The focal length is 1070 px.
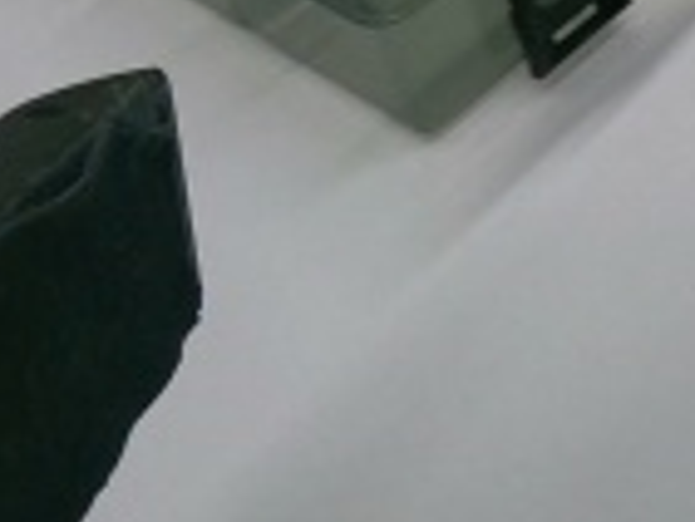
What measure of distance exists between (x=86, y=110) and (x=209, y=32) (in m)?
0.179

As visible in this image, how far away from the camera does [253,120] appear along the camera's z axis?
0.239 m

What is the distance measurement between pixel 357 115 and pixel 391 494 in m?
0.089

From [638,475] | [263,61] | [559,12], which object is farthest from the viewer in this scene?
[263,61]

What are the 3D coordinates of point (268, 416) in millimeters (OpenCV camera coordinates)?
(-12, 25, 188)

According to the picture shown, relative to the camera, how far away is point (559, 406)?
170 millimetres

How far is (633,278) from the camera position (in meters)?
0.180

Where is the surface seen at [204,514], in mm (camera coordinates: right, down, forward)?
(-21, 39, 180)

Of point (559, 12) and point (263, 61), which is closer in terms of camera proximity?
point (559, 12)

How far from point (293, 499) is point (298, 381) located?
2.2 centimetres

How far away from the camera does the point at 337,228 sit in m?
0.210

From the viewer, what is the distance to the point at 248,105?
0.795 ft

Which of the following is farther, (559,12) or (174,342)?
(559,12)

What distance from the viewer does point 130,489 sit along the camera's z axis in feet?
0.616

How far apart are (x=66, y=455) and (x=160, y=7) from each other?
0.695 ft

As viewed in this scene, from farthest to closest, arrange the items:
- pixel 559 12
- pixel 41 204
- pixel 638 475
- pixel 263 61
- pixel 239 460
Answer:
pixel 263 61, pixel 559 12, pixel 239 460, pixel 638 475, pixel 41 204

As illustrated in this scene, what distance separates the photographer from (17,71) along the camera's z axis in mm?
278

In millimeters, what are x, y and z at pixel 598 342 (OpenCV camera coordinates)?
(41, 14, 174)

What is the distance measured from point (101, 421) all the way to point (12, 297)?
1.4 centimetres

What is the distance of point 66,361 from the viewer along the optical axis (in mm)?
83

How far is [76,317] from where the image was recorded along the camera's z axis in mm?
84

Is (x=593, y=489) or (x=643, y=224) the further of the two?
(x=643, y=224)
